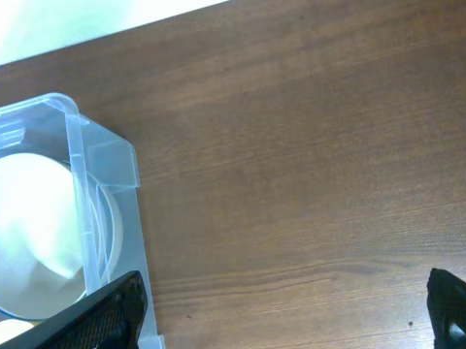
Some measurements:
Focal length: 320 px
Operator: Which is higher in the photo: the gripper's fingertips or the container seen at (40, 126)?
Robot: the container seen at (40, 126)
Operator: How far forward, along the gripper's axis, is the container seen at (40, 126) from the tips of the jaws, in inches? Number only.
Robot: 11.3
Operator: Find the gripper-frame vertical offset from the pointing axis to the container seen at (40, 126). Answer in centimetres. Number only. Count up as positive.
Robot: -3.2
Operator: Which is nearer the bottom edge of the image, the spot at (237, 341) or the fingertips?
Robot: the spot at (237, 341)
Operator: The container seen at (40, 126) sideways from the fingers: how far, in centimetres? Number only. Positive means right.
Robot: -28.7
